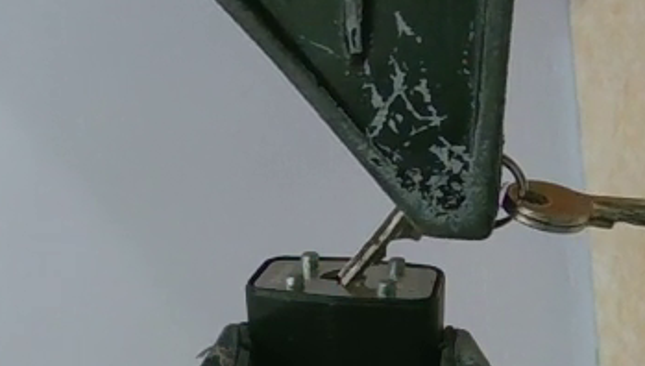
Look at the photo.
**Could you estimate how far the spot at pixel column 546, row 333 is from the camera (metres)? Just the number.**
0.73

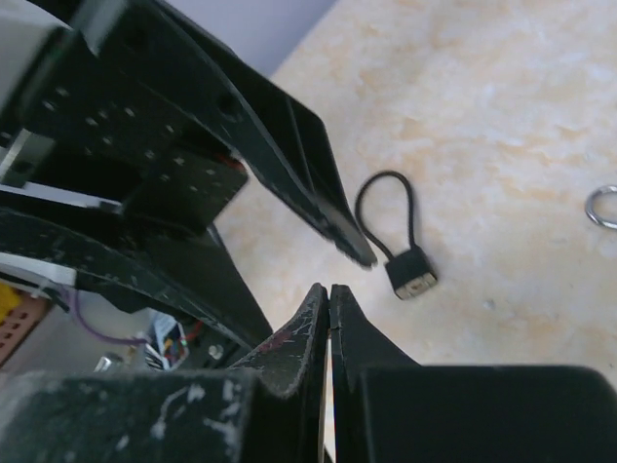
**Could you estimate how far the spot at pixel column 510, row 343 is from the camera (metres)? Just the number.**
0.27

